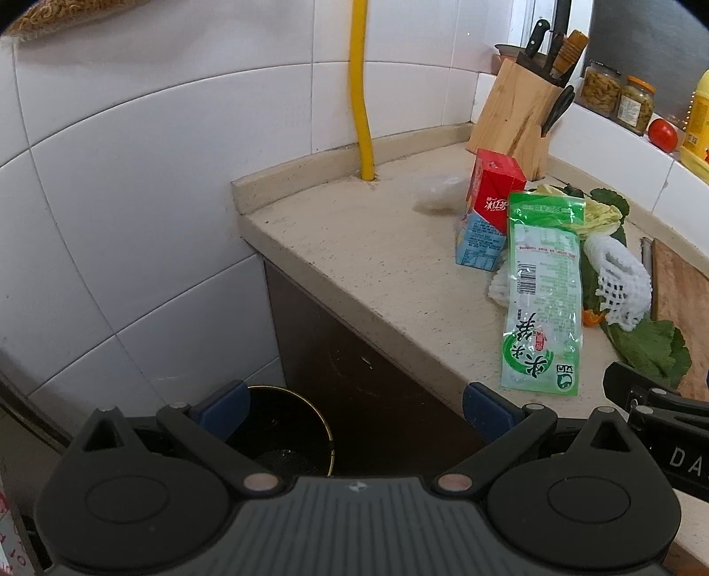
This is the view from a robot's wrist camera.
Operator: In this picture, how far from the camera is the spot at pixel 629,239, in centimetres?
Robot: 42.5
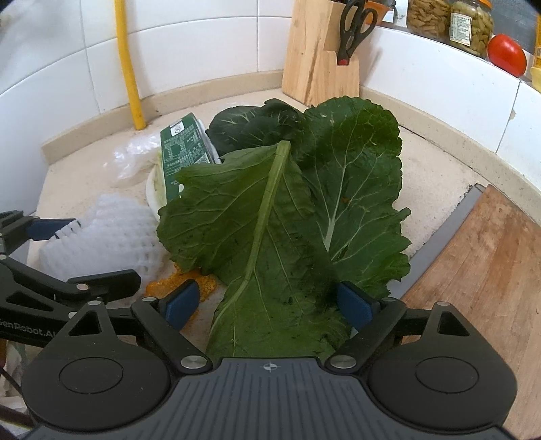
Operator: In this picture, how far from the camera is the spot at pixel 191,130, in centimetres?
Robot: 20.0
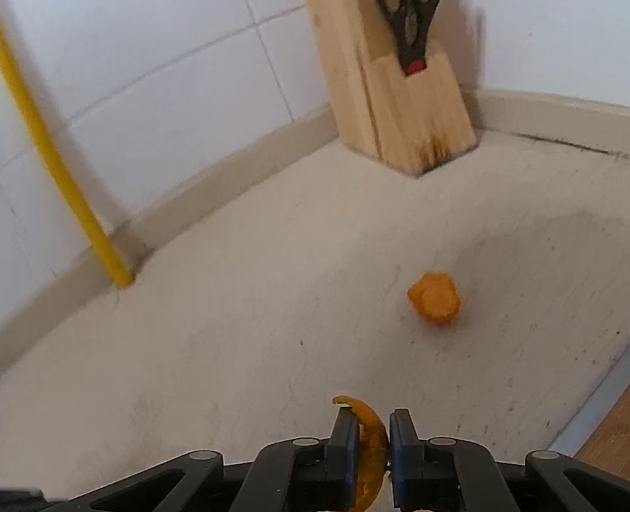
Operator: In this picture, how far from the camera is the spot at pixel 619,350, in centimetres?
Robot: 18.9
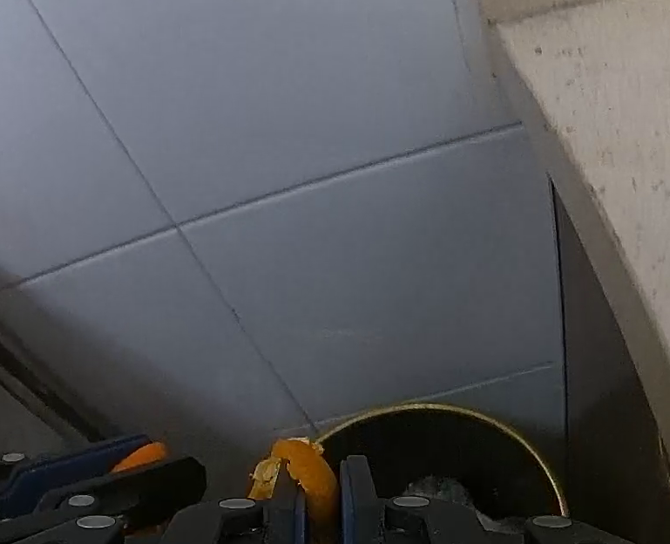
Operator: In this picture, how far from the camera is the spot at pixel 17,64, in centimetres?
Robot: 29.8
